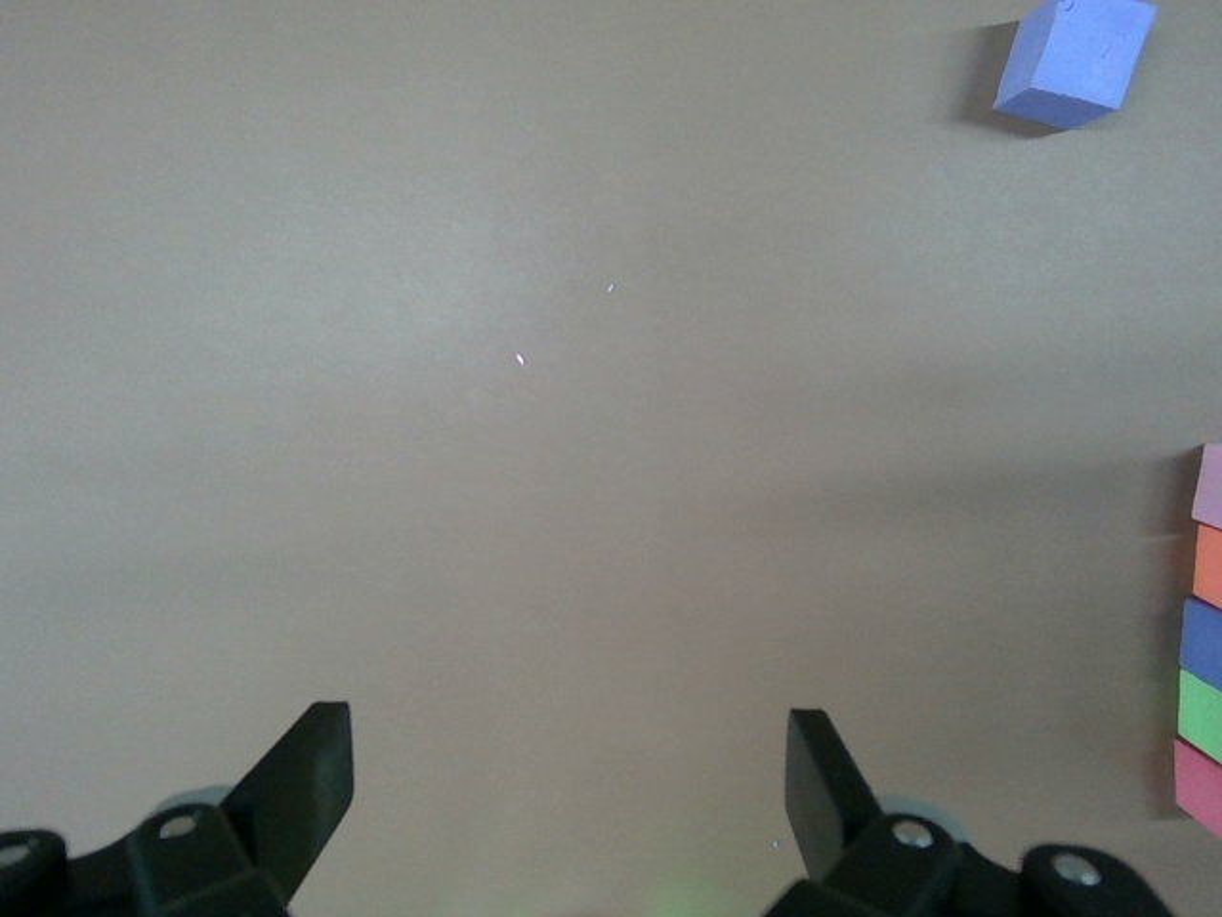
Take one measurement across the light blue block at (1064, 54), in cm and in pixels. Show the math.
Real size ≈ 7.8 cm
Endpoints: (1015, 38), (1131, 76)
Size in pixels = √((1131 - 1015)² + (76 - 38)²) = 122 px
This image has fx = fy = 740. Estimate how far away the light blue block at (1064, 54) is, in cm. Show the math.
Depth = focal length × real size / size in pixels = 740 × 7.8 / 122 = 47.3 cm
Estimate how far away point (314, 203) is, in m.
0.567
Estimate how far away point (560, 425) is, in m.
0.593
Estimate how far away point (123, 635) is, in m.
0.650
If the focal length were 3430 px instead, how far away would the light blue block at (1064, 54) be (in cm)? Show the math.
Depth = focal length × real size / size in pixels = 3430 × 7.8 / 122 = 219.3 cm
